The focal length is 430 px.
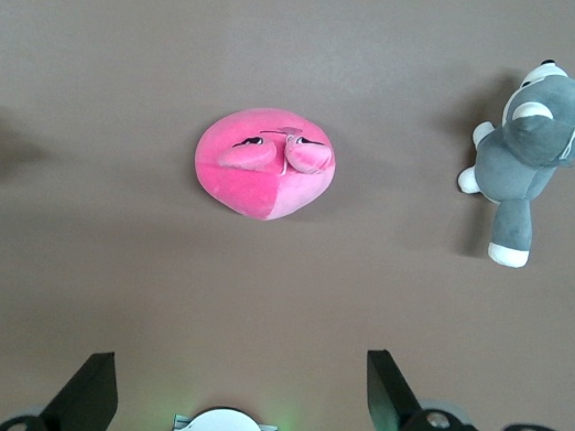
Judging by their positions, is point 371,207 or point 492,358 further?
point 492,358

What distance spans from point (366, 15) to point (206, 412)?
0.70m

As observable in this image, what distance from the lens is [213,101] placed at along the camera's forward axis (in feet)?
2.06

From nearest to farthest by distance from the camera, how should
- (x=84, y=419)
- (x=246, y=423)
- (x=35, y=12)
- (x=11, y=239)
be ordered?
(x=84, y=419) < (x=35, y=12) < (x=11, y=239) < (x=246, y=423)

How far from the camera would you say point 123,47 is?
1.966 ft

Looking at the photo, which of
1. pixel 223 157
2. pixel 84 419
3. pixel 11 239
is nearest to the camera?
pixel 84 419

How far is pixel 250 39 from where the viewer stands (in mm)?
609

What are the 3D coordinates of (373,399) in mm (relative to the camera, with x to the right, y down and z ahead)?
(28, 59, 139)

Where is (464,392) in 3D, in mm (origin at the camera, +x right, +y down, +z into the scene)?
(315, 316, 778)

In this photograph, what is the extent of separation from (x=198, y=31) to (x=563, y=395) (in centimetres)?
87.8

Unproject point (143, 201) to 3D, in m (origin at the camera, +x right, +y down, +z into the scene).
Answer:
(-0.225, -0.023, 0.657)

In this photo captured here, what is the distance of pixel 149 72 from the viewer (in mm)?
610

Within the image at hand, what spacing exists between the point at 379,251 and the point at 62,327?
54.2 cm

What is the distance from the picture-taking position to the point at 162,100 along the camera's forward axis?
24.46 inches

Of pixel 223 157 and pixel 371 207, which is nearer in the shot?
pixel 223 157

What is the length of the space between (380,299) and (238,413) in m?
0.32

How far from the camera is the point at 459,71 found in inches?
25.19

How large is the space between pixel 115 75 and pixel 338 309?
0.51 metres

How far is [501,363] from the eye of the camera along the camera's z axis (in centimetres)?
76.8

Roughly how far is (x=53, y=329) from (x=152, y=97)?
0.42 meters

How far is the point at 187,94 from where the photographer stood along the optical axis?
2.039 ft

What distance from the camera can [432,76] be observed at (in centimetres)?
64.0

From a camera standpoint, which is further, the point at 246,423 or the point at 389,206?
the point at 246,423
